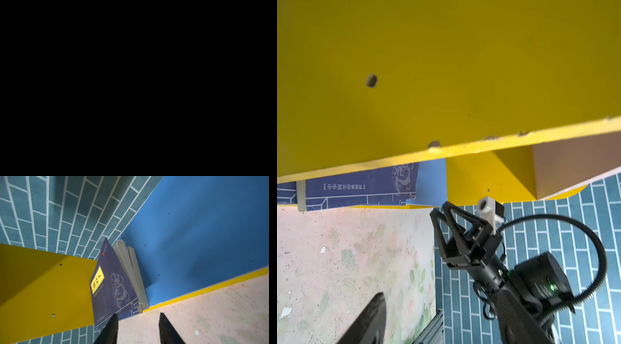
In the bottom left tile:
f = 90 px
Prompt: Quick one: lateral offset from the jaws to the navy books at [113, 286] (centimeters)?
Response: From here, 4.5 cm left.

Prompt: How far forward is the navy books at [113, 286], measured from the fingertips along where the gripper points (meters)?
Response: Approximately 0.091 m.

